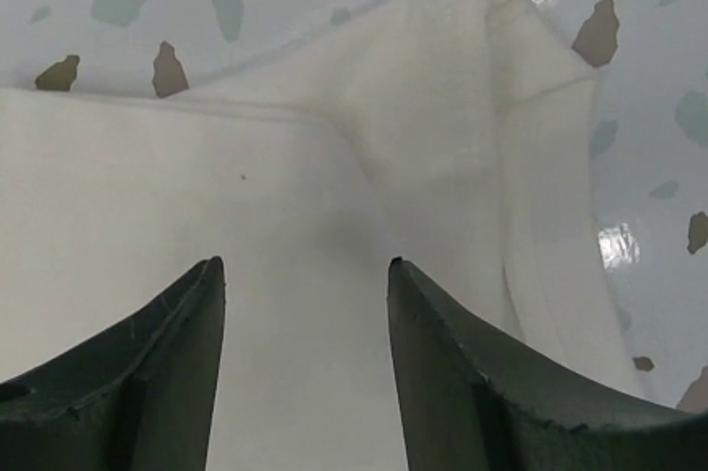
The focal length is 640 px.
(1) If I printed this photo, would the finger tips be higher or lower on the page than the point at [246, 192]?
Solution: Lower.
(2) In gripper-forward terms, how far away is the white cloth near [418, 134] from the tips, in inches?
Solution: 2.5 in.
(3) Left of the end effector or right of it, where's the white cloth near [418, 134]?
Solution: Right.
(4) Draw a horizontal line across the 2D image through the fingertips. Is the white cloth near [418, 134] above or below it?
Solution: Above.
